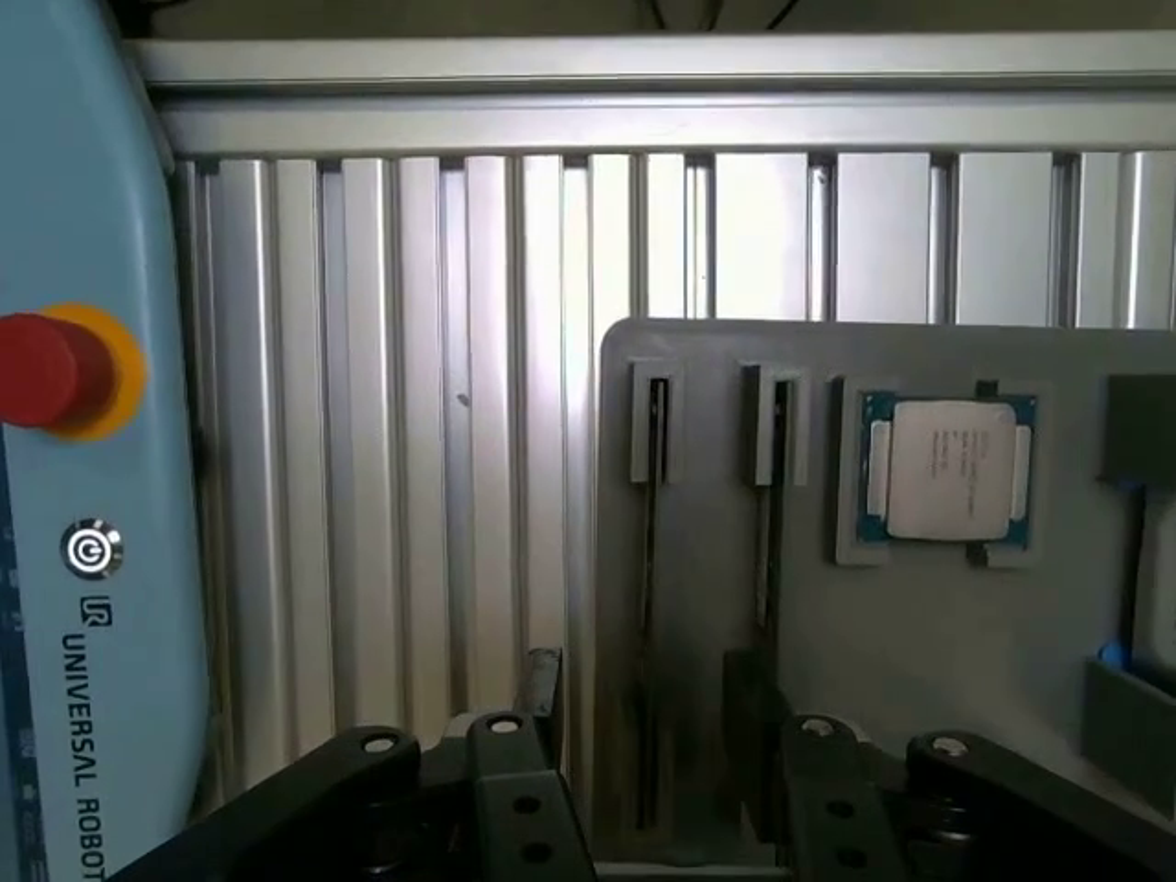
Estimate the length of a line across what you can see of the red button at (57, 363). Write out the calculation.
True span ~ 2.6 cm
Opposite edges: (57, 320), (57, 425)
Span in the image = 425 - 320 = 105 px
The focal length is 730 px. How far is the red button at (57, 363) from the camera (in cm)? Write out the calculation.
Distance = focal length * true span / span in the image = 730 * 2.6 / 105 = 18.1 cm
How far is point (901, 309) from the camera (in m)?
0.234
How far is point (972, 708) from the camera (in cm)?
23.6
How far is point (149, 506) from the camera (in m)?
0.199
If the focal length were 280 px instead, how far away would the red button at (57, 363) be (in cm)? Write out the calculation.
Distance = focal length * true span / span in the image = 280 * 2.6 / 105 = 6.9 cm
